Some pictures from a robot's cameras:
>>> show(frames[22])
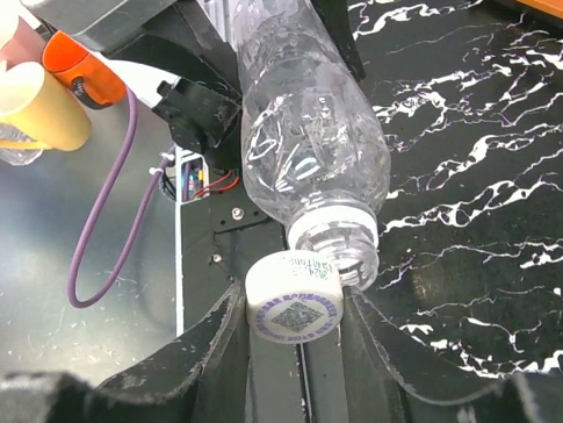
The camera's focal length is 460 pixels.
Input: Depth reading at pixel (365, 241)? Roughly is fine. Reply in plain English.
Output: Roughly 15 cm from the viewpoint.
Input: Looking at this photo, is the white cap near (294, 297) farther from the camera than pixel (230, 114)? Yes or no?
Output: No
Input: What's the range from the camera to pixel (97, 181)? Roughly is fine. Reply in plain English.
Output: 62 cm from the camera.
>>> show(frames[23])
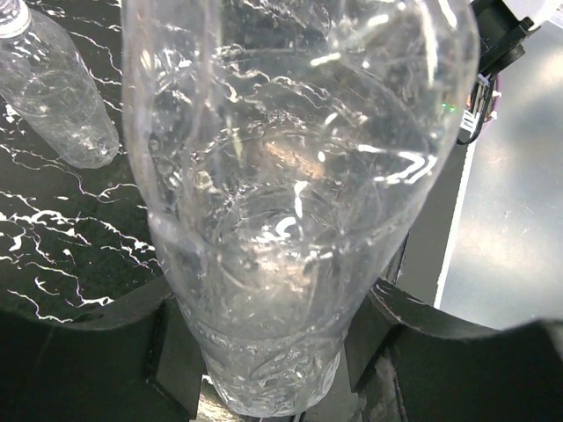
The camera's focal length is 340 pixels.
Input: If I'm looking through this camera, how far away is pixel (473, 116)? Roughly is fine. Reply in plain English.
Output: The depth is 52 cm.
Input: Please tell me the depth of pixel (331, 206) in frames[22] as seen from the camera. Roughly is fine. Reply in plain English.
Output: It's about 15 cm away.
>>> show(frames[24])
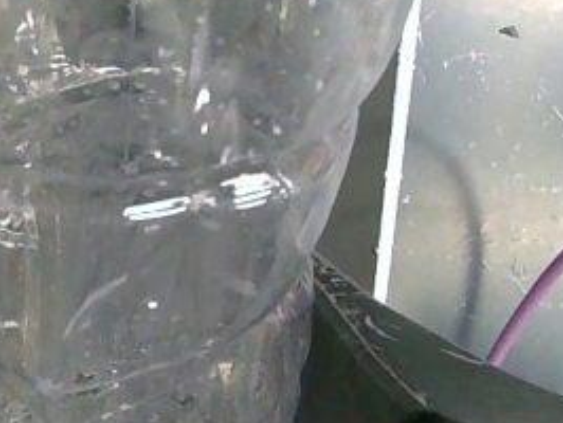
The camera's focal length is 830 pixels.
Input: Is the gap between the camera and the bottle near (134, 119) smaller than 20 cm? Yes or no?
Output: Yes
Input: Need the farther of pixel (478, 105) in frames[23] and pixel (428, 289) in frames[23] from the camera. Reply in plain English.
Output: I think pixel (478, 105) in frames[23].
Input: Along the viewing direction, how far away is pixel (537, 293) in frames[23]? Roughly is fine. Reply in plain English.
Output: 48 cm, roughly.
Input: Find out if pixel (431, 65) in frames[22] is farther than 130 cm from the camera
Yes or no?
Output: No
